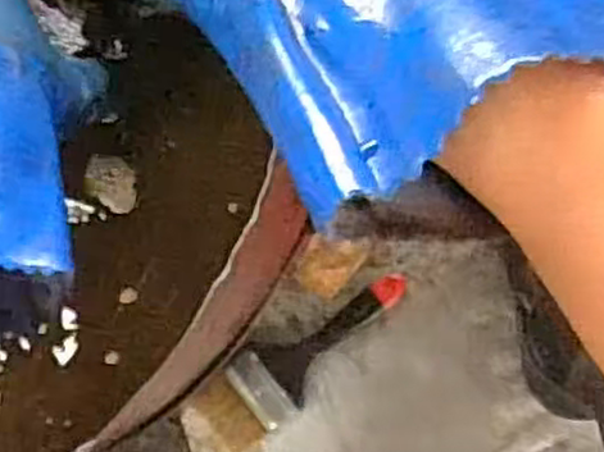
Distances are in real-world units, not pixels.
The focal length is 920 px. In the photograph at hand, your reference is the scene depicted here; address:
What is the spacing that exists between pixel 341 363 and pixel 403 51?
0.609 meters

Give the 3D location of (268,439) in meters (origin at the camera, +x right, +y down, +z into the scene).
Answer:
(-0.029, 0.185, 0.788)

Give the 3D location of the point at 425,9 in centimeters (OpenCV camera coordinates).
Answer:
(2.5, -4.5, 19.4)

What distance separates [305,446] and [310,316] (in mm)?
113

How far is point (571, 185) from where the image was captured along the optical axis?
7.76 inches

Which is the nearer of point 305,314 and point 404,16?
point 404,16

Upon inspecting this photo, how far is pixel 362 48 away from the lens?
201mm

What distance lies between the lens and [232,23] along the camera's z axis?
0.728 ft

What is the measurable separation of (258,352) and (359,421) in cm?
10.6

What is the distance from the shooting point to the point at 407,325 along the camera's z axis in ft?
2.547

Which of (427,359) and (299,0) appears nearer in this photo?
(299,0)

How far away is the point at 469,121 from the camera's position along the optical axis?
0.658ft

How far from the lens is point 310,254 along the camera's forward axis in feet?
2.010

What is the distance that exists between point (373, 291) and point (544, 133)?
0.585 m

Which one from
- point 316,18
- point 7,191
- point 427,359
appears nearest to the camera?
point 316,18

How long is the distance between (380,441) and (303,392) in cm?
7.8

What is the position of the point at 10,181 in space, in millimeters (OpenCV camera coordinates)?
(-117, -18, 368)

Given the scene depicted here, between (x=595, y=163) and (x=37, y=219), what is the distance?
0.239 metres

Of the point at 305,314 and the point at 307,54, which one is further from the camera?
the point at 305,314

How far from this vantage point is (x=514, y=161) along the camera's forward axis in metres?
0.200

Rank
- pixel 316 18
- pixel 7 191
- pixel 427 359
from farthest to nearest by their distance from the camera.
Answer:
pixel 427 359 → pixel 7 191 → pixel 316 18

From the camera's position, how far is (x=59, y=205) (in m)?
0.375

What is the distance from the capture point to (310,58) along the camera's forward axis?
208 mm
